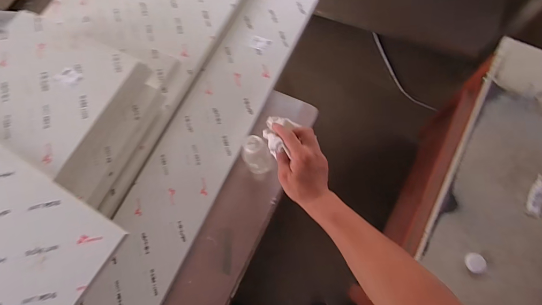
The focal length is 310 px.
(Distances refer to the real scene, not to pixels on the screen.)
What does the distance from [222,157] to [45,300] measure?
0.41m

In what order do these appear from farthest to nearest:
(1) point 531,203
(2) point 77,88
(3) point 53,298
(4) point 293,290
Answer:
(4) point 293,290, (1) point 531,203, (2) point 77,88, (3) point 53,298

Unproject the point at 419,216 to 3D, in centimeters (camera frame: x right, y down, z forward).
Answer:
(44.0, 19.0, 89.0)

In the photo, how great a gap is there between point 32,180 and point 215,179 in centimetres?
34.2

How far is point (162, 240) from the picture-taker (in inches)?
27.09

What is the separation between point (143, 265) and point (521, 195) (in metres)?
0.93

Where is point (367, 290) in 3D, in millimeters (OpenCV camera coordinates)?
(137, 194, 427)

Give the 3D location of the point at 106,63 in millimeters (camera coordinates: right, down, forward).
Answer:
(-354, -192, 675)

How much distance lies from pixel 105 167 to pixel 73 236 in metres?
0.16

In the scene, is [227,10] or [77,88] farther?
[227,10]

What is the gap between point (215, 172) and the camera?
733 mm

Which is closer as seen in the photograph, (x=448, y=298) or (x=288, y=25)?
(x=448, y=298)

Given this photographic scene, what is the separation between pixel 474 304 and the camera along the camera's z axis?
26.28 inches

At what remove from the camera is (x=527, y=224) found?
2.450 ft

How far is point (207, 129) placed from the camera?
76.6 cm

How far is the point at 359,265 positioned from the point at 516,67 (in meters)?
0.85

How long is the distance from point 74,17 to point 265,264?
1.08 metres

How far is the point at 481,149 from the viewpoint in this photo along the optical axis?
81.3cm

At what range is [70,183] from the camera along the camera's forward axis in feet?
2.00

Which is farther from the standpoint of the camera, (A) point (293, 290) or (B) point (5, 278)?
(A) point (293, 290)

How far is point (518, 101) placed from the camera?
0.87 meters

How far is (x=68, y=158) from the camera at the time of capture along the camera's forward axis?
611mm

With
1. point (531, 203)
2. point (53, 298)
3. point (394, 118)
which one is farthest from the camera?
point (394, 118)
